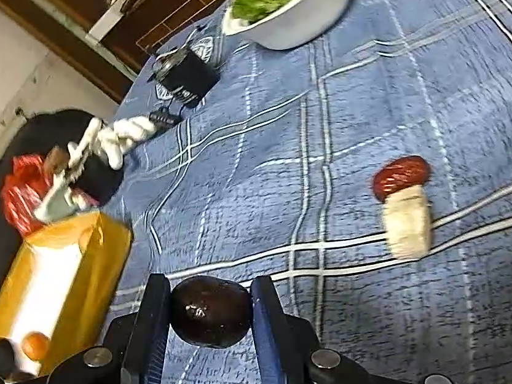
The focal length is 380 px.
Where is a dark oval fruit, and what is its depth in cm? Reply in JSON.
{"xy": [211, 311], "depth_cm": 11.3}
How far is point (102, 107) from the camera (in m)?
1.859
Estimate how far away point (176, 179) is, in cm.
35.8
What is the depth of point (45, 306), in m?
0.419
